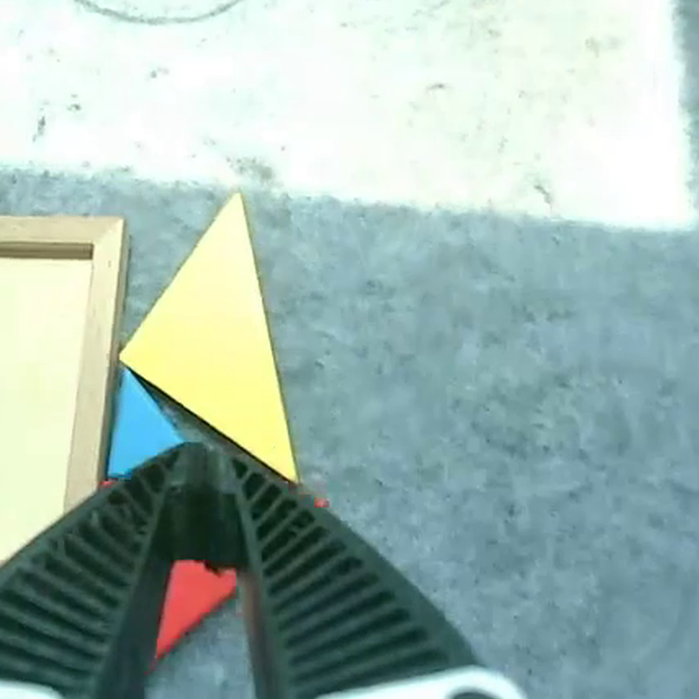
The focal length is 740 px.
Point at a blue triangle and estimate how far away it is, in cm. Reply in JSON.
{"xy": [143, 431], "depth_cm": 22.9}
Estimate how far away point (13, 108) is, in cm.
27.1
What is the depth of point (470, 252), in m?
0.239
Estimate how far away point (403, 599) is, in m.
0.090
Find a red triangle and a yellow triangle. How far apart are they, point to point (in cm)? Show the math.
Red triangle: pixel (197, 590), depth ~ 21.1 cm
Yellow triangle: pixel (200, 344), depth ~ 23.2 cm
Difference across the image ~ 7.0 cm
Depth difference = 23.2 - 21.1 = 2.1 cm
Straight-line distance = sqrt(difference across the image**2 + depth difference**2) = sqrt(7.0**2 + 2.1**2) = 7.3 cm
